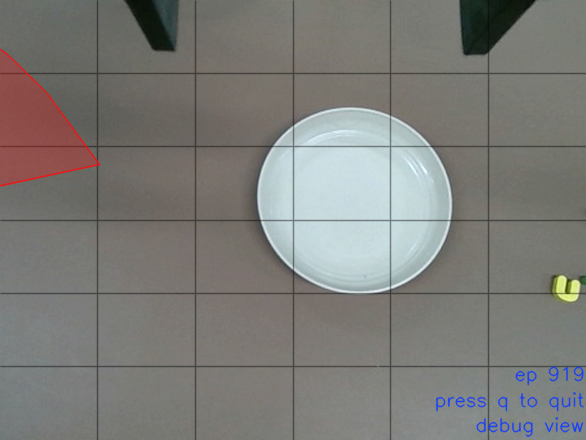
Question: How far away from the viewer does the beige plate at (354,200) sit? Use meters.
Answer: 0.516 m

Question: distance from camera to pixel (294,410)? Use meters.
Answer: 0.464 m

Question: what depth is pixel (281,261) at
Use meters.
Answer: 0.500 m

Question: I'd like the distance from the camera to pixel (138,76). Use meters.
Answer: 0.548 m

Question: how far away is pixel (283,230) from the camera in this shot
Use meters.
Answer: 0.496 m

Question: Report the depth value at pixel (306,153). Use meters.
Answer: 0.526 m

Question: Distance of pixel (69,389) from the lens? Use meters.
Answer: 0.460 m

